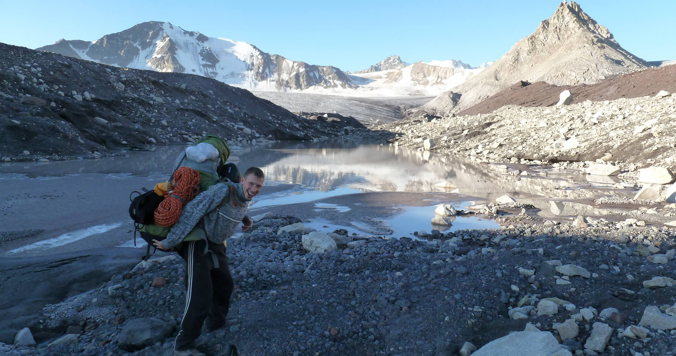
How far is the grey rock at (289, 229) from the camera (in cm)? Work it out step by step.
Edge pixels: (277, 231), (305, 228)
Actual size: about 36.7 cm
Size in the image = sqrt((305 - 277)^2 + (231 - 228)^2) = 28 px
Focal length: about 420 px
Distance = focal length * actual size / size in the image = 420 * 36.7 / 28 = 550.5 cm
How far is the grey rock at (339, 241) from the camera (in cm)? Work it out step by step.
Edge pixels: (327, 234), (351, 240)
Actual size: about 31.6 cm
Size in the image = sqrt((351 - 327)^2 + (240 - 234)^2) = 25 px
Distance = focal length * actual size / size in the image = 420 * 31.6 / 25 = 530.9 cm
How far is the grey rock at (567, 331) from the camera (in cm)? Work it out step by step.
Edge pixels: (559, 334), (577, 324)
Actual size: about 14.3 cm
Size in the image = sqrt((577 - 559)^2 + (334 - 324)^2) = 21 px
Distance = focal length * actual size / size in the image = 420 * 14.3 / 21 = 286.0 cm
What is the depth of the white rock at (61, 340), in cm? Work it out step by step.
Edge pixels: (48, 344), (78, 340)
Actual size: about 22.4 cm
Size in the image = sqrt((78 - 48)^2 + (344 - 340)^2) = 30 px
Distance = focal length * actual size / size in the image = 420 * 22.4 / 30 = 313.6 cm
